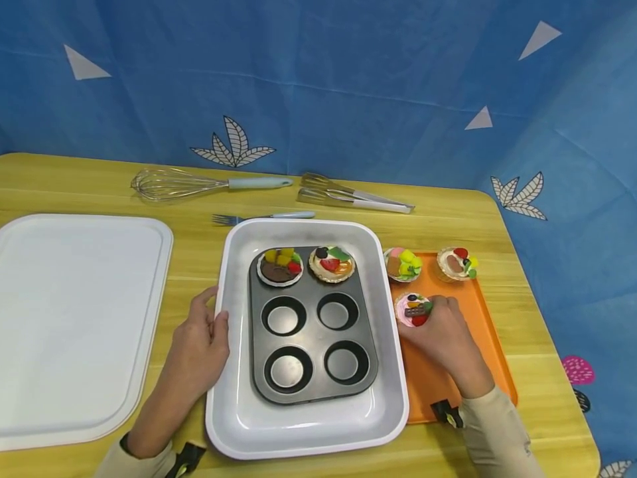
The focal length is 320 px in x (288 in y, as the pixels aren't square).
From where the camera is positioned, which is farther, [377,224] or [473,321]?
[377,224]

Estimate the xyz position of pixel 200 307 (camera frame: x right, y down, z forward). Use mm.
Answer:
(-147, 96, 411)

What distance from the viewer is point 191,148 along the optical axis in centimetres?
61.6

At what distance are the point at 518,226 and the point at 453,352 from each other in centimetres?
45.6

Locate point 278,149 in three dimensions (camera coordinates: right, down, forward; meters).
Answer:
(-0.077, -0.191, 0.625)

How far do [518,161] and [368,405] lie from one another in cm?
58.2

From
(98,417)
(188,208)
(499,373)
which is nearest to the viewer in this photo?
(98,417)

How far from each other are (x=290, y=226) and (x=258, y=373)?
0.858 ft

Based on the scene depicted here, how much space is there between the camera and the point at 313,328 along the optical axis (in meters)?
0.496

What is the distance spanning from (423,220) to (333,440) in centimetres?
46.7

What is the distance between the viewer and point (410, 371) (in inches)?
19.94

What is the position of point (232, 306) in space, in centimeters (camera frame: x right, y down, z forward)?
(-13.1, 11.5, 50.2)

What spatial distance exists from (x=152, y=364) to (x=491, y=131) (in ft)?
2.312

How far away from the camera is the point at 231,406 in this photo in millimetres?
435

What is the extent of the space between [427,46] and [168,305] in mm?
562

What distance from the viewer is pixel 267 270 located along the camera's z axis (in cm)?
49.6

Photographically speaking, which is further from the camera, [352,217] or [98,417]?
[352,217]

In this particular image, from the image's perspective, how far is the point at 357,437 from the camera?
1.381 feet

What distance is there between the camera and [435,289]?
59.9cm

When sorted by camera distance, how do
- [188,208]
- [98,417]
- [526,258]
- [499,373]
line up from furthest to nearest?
[526,258] > [188,208] > [499,373] > [98,417]

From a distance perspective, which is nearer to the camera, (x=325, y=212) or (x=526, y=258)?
(x=325, y=212)

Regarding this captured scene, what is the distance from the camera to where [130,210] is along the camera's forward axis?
592 mm

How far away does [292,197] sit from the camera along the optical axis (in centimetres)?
65.4
